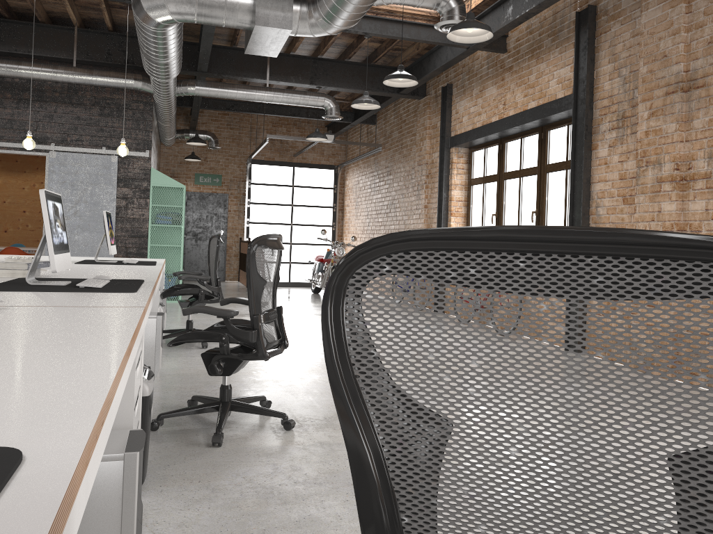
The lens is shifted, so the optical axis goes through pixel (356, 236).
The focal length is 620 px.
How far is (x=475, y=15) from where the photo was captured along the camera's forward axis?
27.8 feet

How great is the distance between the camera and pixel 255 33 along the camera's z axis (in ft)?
18.2

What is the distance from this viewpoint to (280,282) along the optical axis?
15.2 metres

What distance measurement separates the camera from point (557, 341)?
0.75 m

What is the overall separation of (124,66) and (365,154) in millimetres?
5531

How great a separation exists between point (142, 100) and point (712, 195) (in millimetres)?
7869

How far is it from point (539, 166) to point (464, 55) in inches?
71.8

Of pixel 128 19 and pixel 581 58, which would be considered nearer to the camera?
pixel 581 58

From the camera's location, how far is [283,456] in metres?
2.99

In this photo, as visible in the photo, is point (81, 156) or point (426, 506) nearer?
point (426, 506)

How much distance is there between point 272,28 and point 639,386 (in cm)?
523

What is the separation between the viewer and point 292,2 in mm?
5446

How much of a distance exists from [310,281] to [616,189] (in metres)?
7.81

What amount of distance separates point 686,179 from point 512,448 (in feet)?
10.1

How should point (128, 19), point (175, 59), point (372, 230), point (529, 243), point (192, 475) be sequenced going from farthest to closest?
point (372, 230)
point (128, 19)
point (175, 59)
point (192, 475)
point (529, 243)

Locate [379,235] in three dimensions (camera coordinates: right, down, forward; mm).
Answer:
(466, -9, 12710)

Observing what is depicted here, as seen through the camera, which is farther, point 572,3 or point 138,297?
point 572,3

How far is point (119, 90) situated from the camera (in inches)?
370

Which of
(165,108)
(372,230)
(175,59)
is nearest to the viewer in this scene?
(175,59)

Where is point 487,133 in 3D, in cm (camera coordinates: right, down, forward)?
(178, -139, 840)

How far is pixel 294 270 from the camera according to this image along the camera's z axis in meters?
15.3

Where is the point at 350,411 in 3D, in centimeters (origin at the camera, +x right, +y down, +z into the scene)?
(-1, 22, 79)

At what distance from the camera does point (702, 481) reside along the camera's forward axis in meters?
0.65
